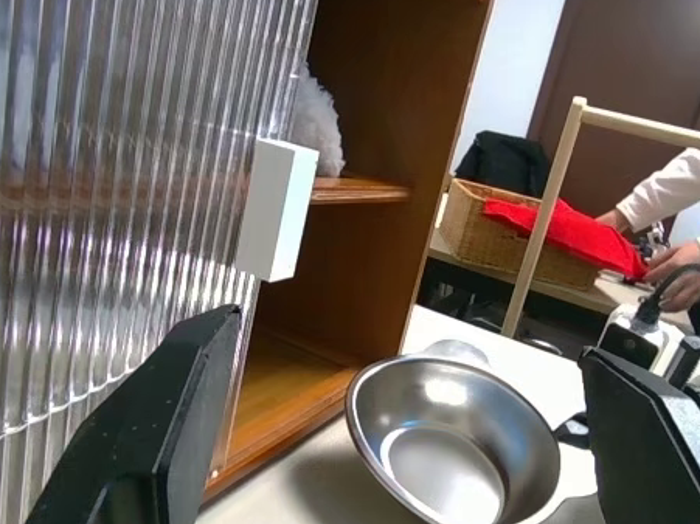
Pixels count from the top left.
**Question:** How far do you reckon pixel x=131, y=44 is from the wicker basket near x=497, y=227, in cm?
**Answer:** Best guess: 99.4cm.

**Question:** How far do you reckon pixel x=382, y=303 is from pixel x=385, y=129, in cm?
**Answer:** Best guess: 14.2cm.

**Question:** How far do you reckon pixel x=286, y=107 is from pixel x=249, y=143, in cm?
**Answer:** Best guess: 2.9cm.

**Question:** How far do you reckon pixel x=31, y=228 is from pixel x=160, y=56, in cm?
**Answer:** Best guess: 7.2cm.

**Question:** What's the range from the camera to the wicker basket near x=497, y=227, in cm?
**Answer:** It's roughly 113.5cm from the lens.

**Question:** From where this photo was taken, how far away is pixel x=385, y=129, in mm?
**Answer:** I'd estimate 483mm.

